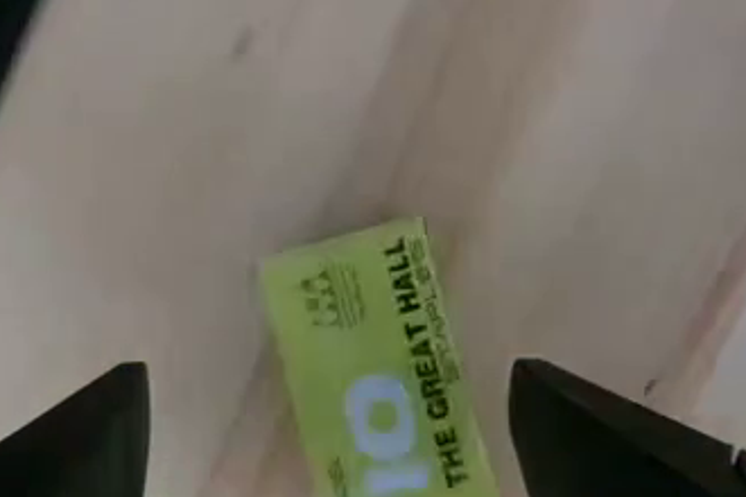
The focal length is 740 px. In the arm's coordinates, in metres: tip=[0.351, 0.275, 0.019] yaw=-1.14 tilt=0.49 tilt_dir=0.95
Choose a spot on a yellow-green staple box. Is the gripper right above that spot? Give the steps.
Yellow-green staple box: pixel (383, 391)
Spot straight below the gripper: (359, 400)
Error right in the picture: about 0.003 m
Error up in the picture: about 0.002 m
Picture right, in the arm's axes = (cos(yaw), sin(yaw)) = (cos(-1.14), sin(-1.14)) = (0.418, -0.909)
Picture up, in the arm's axes = (-sin(yaw), cos(yaw)) = (0.909, 0.418)
Move = error right * picture right + error up * picture up = 0.003 * (0.418, -0.909) + 0.002 * (0.909, 0.418) = (0.003, -0.002) m
Target = tip + move = (0.351, 0.275) + (0.003, -0.002) = (0.354, 0.273) m
Distance to move = sqrt(0.003^2 + (-0.002)^2) = 0.004 m
Lined up (within 0.02 m)? 0.004 < 0.02, so yes
